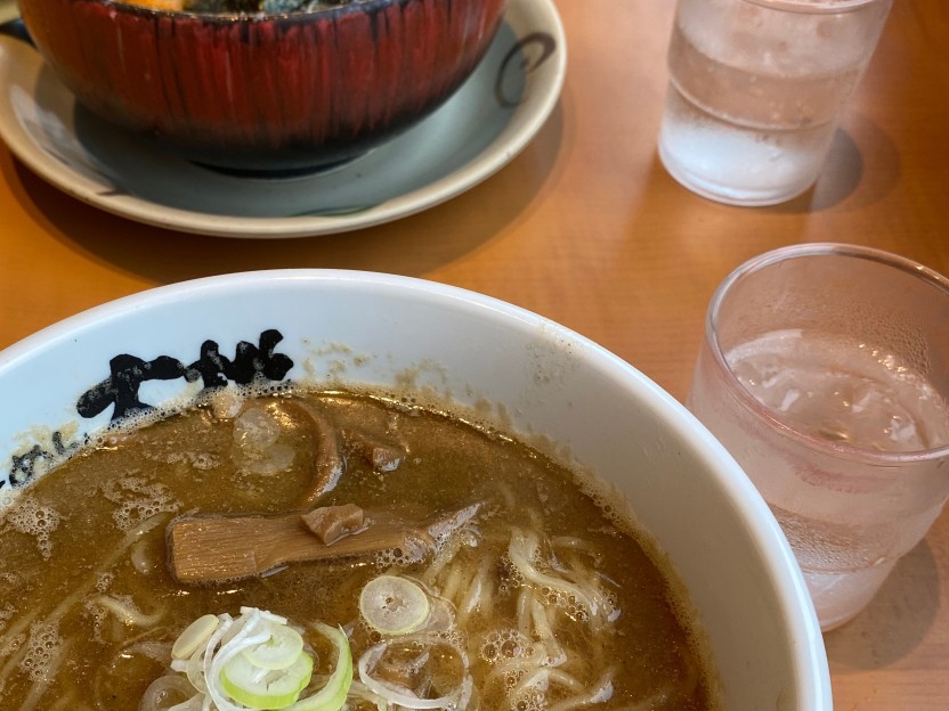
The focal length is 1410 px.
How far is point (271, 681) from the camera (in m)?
0.324
